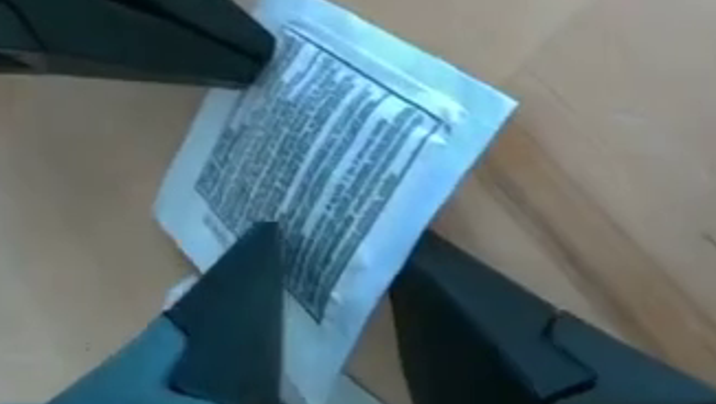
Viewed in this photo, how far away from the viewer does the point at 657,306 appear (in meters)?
0.10

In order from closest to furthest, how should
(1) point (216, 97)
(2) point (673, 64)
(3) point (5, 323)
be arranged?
1. (2) point (673, 64)
2. (1) point (216, 97)
3. (3) point (5, 323)

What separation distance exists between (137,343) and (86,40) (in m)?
0.06

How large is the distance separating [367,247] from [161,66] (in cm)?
4.3

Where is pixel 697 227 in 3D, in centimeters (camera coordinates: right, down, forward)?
(4.3, 0.3, 9.6)

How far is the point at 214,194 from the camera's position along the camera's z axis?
0.413 feet

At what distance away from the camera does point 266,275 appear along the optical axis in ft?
0.29

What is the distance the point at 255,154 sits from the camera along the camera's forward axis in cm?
12.1

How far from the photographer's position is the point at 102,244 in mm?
140

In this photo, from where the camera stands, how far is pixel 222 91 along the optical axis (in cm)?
12.7

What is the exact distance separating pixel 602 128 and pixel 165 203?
3.04 inches

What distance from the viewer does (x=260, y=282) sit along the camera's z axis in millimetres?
84

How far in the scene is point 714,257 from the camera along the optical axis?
3.74 inches

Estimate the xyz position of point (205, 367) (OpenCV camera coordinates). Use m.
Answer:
(-0.014, 0.015, 0.064)

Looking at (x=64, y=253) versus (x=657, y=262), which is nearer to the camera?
(x=657, y=262)

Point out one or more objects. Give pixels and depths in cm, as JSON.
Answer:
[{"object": "towelette packet", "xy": [321, 154], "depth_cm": 11.4}]

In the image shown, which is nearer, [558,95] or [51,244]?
[558,95]

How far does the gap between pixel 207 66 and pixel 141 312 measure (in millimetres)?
50
